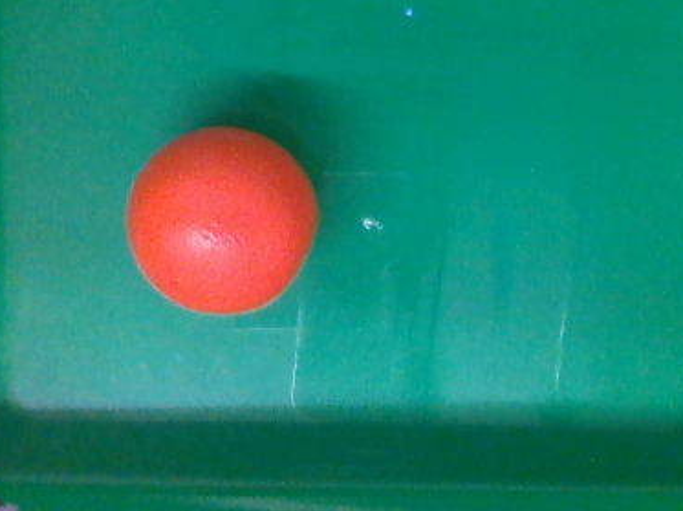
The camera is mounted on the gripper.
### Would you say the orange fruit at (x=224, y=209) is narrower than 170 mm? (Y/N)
Y

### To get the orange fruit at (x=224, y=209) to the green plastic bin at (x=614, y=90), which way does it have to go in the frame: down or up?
up

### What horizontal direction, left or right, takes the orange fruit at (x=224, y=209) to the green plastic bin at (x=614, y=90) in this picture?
right

